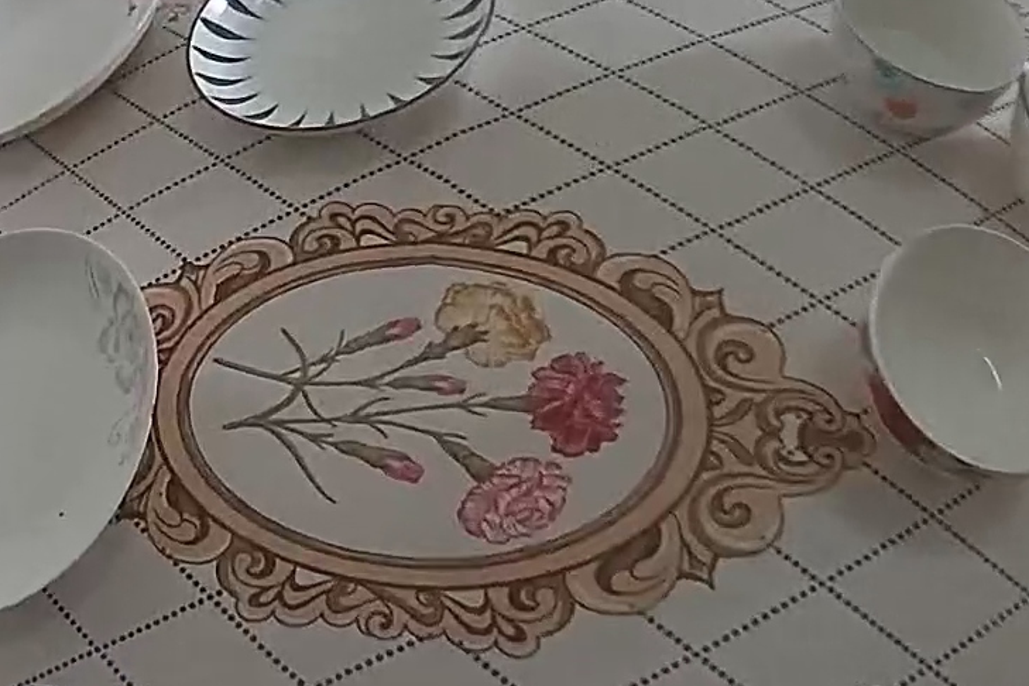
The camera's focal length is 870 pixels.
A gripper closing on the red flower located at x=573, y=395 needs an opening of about 0.046 metres.
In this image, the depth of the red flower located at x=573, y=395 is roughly 0.385 metres.
